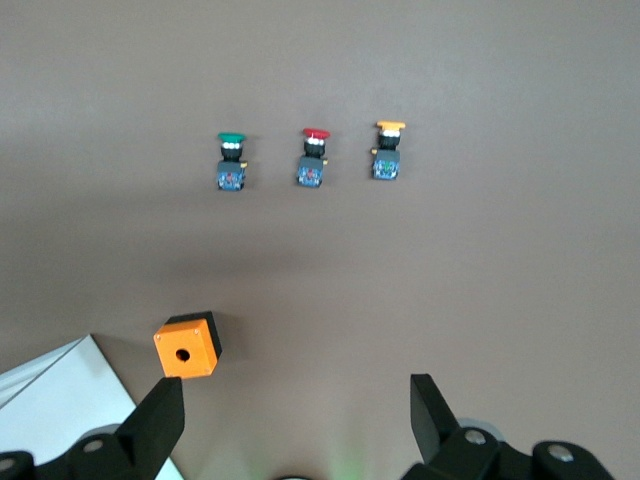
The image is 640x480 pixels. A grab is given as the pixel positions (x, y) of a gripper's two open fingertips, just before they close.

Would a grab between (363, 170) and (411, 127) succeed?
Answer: Yes

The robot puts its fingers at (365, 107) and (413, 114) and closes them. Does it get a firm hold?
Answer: No

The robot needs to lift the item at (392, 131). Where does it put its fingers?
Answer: [[365, 148], [405, 152]]

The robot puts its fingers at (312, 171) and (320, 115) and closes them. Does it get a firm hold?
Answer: No

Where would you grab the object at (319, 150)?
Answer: [[294, 154], [333, 160]]

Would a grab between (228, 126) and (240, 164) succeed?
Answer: No

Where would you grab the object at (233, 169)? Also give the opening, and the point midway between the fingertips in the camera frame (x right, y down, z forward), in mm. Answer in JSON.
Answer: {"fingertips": [[214, 159], [254, 163]], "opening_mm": 57, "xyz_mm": [-126, -115, 555]}

